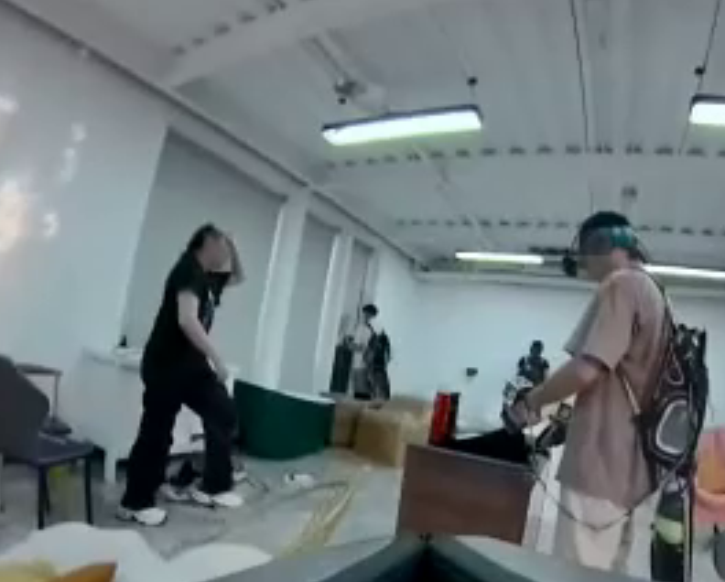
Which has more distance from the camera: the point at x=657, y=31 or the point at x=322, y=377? The point at x=322, y=377.
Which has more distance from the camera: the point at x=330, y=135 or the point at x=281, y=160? The point at x=281, y=160.
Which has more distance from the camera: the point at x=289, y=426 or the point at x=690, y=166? The point at x=289, y=426.
